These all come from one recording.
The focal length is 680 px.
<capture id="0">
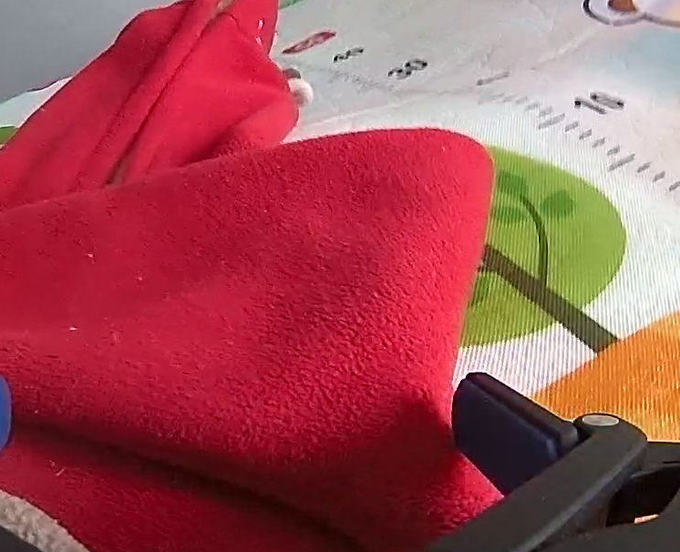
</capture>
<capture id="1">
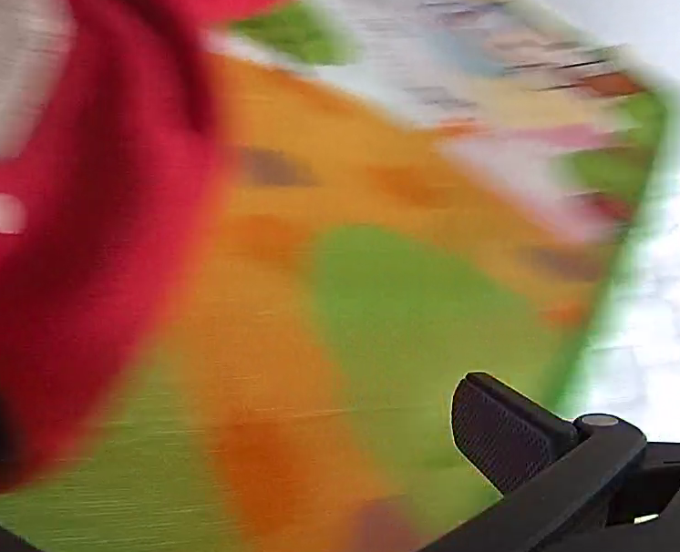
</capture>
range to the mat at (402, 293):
10.1 inches.
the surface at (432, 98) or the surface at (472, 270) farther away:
The surface at (432, 98).
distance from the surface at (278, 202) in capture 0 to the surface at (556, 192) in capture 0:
5.3 inches.
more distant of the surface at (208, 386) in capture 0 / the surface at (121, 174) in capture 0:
The surface at (121, 174) in capture 0.
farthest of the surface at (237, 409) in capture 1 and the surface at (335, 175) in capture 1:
The surface at (335, 175) in capture 1.
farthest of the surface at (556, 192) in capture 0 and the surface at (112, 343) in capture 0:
The surface at (556, 192) in capture 0.
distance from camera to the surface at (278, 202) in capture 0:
8.8 inches.
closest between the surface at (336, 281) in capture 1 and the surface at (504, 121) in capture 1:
The surface at (336, 281) in capture 1.
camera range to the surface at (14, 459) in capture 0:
6.3 inches.
